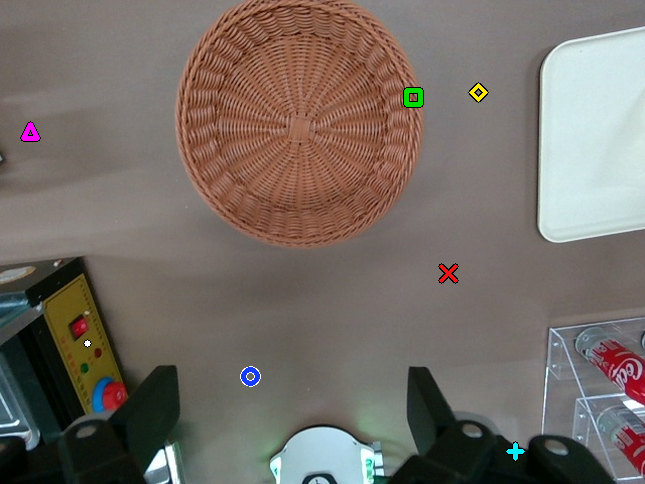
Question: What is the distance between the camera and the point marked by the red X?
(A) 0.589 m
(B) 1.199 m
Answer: A

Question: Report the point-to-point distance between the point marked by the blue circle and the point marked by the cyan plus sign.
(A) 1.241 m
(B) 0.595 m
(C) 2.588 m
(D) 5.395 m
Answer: B

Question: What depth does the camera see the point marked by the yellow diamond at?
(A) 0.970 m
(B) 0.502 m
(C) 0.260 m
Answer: B

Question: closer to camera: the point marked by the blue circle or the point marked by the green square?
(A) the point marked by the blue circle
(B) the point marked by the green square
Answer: B

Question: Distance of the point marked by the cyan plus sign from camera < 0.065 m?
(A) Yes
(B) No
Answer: B

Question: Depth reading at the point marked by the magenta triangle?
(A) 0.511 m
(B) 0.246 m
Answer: A

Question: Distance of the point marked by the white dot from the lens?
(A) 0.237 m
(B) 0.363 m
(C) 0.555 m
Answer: C

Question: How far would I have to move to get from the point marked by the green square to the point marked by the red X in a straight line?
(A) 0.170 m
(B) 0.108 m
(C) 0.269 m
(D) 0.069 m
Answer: C

